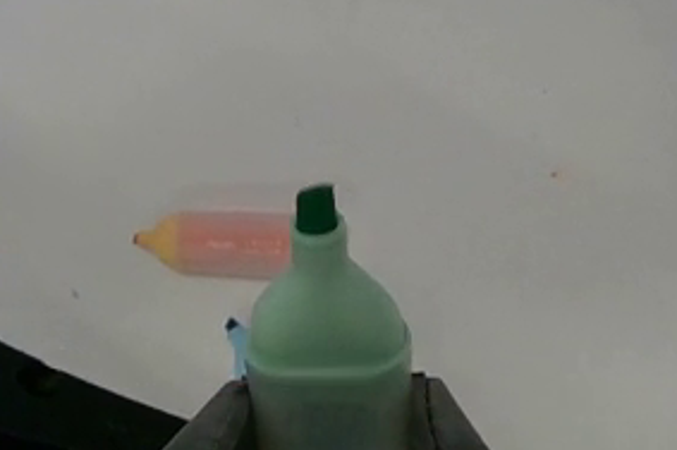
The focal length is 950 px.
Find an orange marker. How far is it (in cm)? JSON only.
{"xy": [192, 242], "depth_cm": 36.1}
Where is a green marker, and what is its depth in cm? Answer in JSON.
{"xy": [326, 331], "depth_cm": 12.4}
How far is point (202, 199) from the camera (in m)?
0.375
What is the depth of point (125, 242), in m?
0.400
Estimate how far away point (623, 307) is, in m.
0.277
